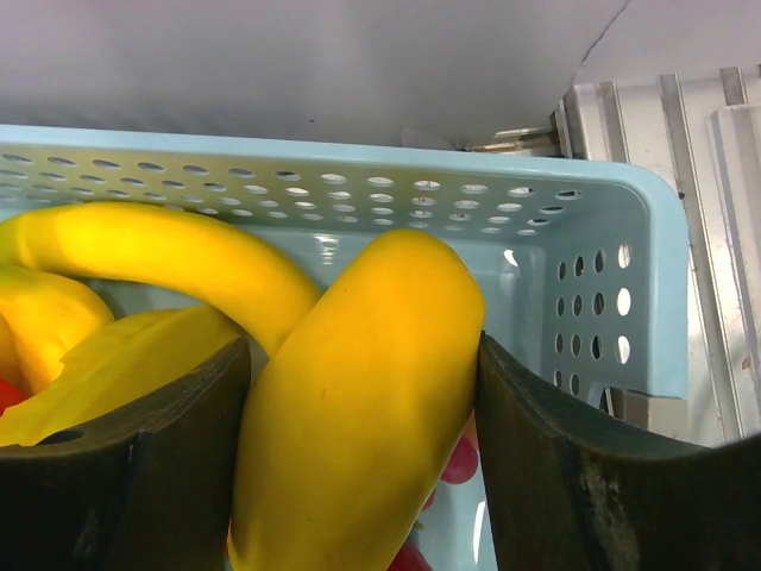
Looking at the curved banana near (156, 255), you'd find the gripper off to the right in this shot.
In this photo, the way the curved banana near (156, 255) must go, left or right, to reach the yellow fruit near (358, 358) is right.
the depth move for the yellow fruit near (358, 358) to reach the curved banana near (156, 255), relative to the camera, is farther
The vertical direction in the picture that takes the yellow fruit near (358, 358) to the curved banana near (156, 255) is up.
